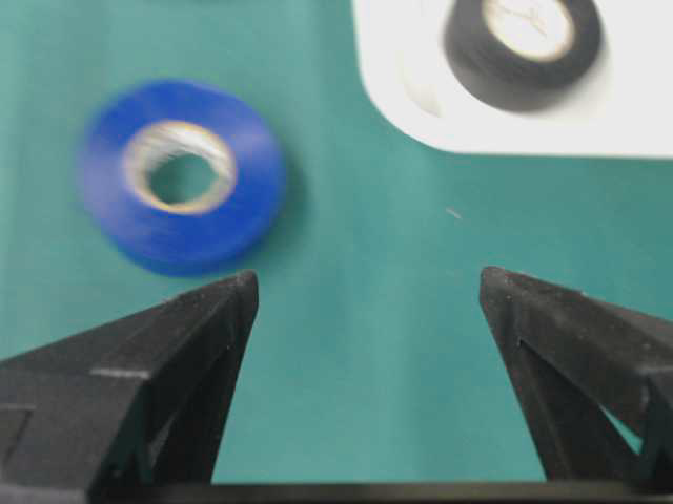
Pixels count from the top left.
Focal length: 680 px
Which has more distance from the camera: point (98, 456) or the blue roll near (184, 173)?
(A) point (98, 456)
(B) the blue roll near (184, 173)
(B) the blue roll near (184, 173)
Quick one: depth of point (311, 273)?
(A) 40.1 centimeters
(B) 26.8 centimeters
(B) 26.8 centimeters
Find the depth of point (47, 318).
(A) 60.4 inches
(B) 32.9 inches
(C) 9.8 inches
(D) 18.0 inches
(C) 9.8 inches
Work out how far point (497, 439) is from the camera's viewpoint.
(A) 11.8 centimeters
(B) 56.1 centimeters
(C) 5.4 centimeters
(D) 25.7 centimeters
(D) 25.7 centimeters
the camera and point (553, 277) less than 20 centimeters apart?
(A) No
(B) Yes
(A) No
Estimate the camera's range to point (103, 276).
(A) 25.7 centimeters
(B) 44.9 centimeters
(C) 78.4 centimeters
(A) 25.7 centimeters
